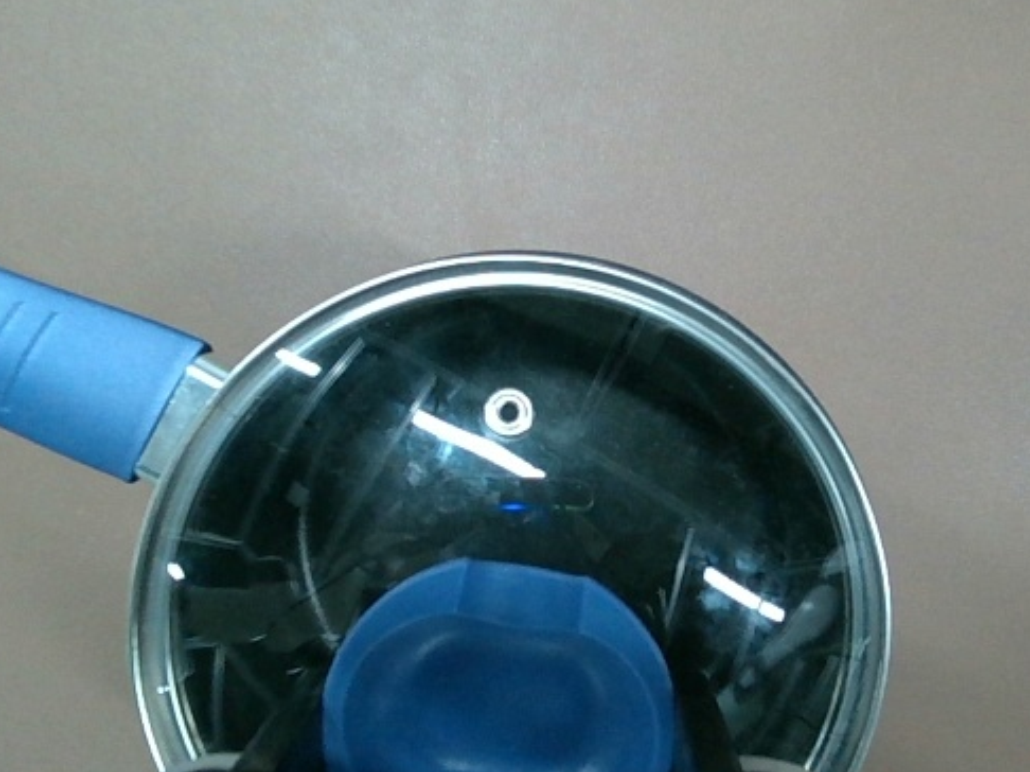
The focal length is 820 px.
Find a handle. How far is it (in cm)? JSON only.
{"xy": [70, 372], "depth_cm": 17.8}
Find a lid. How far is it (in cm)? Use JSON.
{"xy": [537, 410], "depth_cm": 17.3}
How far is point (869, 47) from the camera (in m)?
0.257
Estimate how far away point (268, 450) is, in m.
0.171
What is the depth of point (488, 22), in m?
0.256
